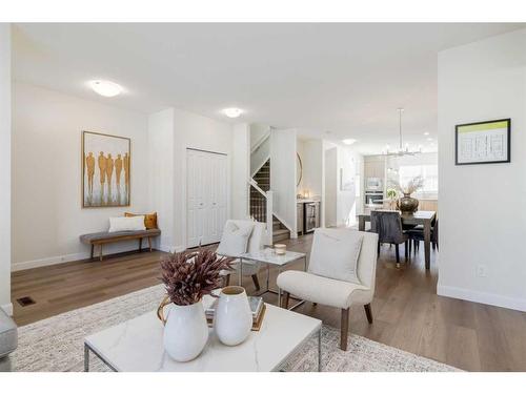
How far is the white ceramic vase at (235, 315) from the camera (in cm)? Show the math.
Edge pixels: (233, 285), (232, 346)
Physical span ≈ 29.9 cm
Span in the image = √((233 - 232)² + (346 - 285)²) = 61 px
Focal length ≈ 270 px
Distance = focal length × physical span / span in the image = 270 × 29.9 / 61 = 132.3 cm
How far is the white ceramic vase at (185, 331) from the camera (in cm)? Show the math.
Edge pixels: (185, 305), (185, 362)
Physical span ≈ 25.4 cm
Span in the image = 362 - 305 = 57 px
Distance = focal length × physical span / span in the image = 270 × 25.4 / 57 = 120.3 cm
